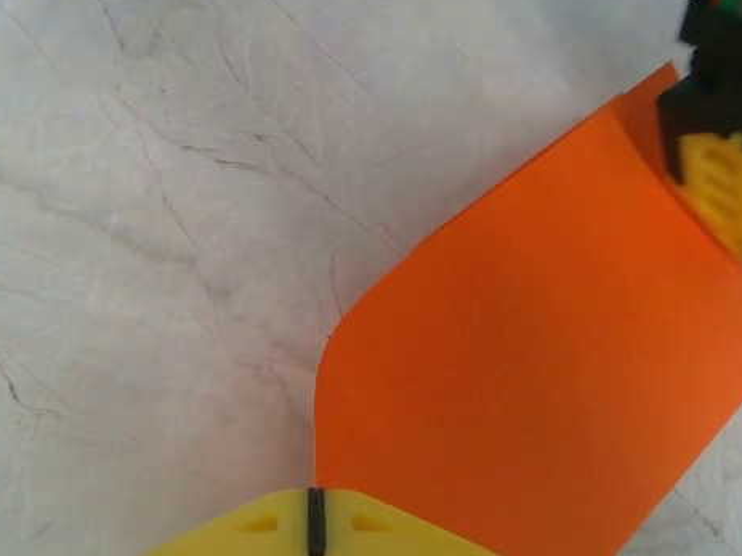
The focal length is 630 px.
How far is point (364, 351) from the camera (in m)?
0.15
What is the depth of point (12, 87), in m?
0.14
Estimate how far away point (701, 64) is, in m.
0.13
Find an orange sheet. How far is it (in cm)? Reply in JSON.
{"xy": [531, 378], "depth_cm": 16.3}
